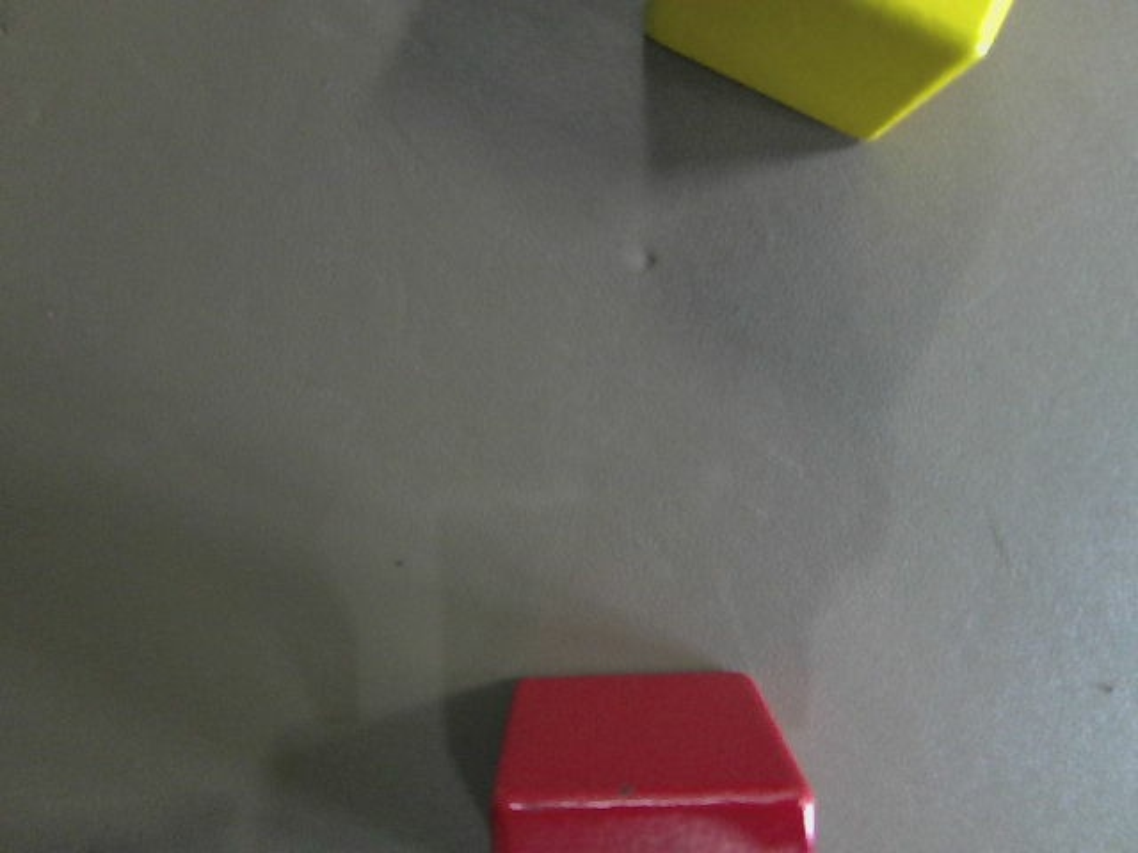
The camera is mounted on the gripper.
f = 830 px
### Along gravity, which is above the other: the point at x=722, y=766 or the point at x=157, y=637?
the point at x=722, y=766

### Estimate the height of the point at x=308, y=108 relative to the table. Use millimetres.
0 mm

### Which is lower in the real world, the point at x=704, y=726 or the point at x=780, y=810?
the point at x=704, y=726

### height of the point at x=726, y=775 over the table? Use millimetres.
41 mm

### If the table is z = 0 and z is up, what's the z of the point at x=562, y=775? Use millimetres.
40 mm

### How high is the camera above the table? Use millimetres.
167 mm

